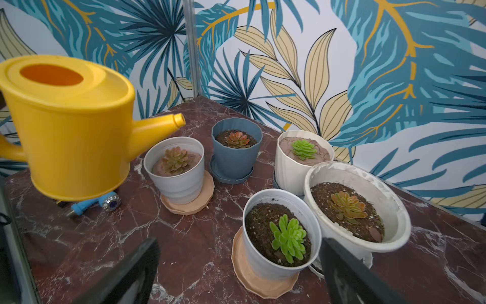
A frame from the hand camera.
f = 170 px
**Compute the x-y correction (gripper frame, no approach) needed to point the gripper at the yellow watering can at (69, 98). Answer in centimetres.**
Left: 14.0 centimetres, then up: 6.0 centimetres.

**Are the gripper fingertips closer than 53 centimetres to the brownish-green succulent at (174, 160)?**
Yes.

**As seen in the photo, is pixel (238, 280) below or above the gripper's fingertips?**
Below.

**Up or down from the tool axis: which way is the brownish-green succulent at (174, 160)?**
Down.

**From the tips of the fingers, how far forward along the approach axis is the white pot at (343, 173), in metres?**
0.246 metres.

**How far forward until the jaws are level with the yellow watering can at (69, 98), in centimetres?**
7.9 centimetres.

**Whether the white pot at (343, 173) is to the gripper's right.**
Yes.

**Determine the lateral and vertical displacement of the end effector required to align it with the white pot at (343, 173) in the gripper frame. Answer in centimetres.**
Right: 22.2 centimetres, then down: 11.9 centimetres.

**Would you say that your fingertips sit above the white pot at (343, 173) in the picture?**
No.

